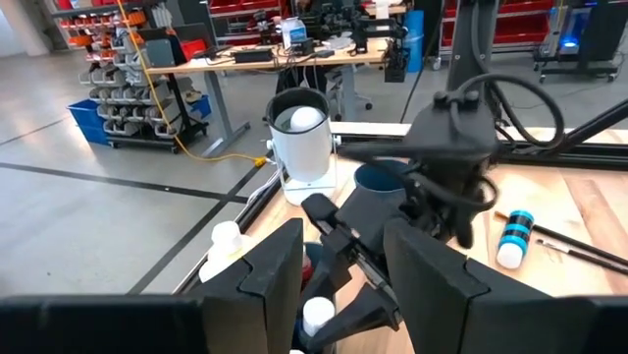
The distance between the lens and the spot at pixel (308, 89) is 0.541m.
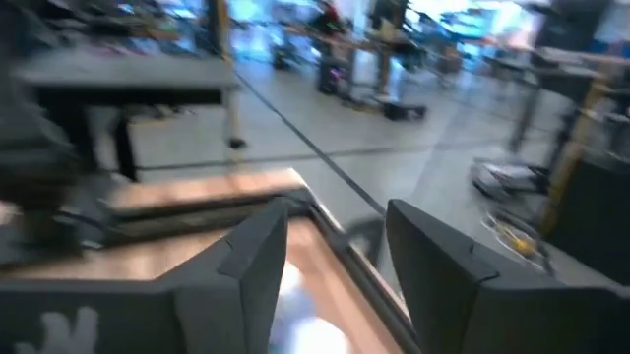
The distance between the lens and the spot at pixel (481, 214) is 2.260m.
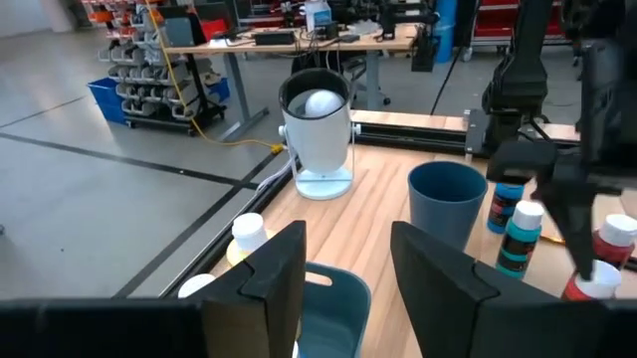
The distance between the lens and the spot at pixel (272, 170) is 2.265m.
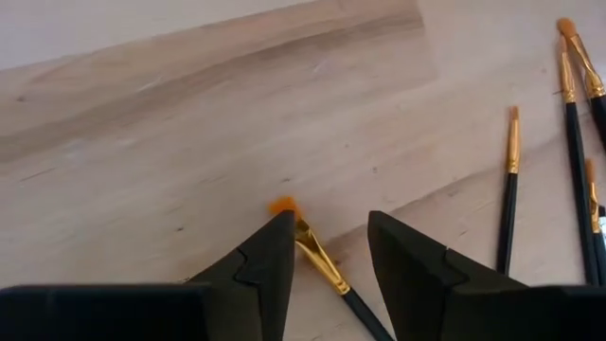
The distance between the lens and the spot at pixel (129, 208) is 0.097m.
